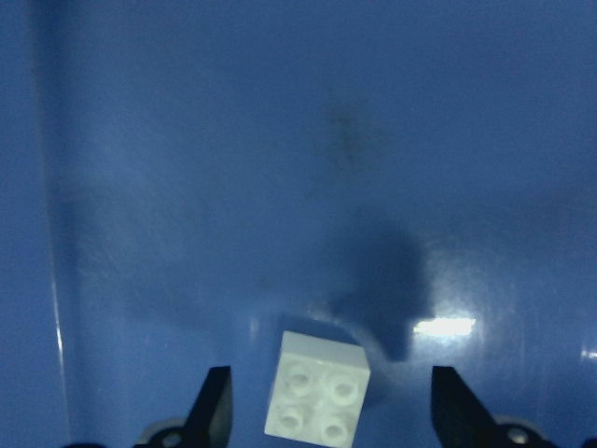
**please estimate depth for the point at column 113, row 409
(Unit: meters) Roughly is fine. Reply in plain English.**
Estimated at 0.18 meters.

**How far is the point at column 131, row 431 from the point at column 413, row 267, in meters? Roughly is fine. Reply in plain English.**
Around 0.14 meters, point to point.

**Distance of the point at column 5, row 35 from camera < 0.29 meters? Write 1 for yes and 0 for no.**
1

